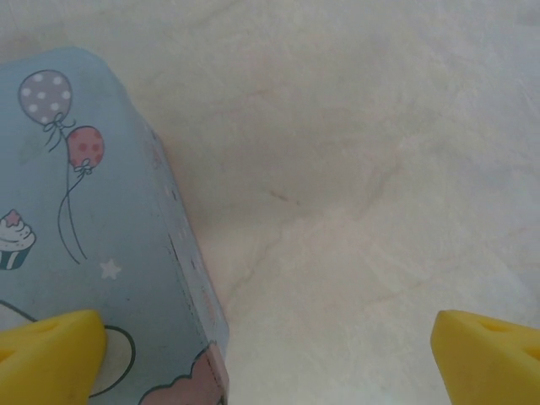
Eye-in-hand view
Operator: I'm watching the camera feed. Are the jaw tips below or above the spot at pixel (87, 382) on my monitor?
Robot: above
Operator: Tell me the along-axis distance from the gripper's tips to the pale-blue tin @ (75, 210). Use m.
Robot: 0.015m
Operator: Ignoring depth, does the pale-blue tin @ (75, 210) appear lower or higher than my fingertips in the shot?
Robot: higher
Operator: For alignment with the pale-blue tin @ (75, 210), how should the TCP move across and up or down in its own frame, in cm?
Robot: 5.4cm left; 3.0cm up
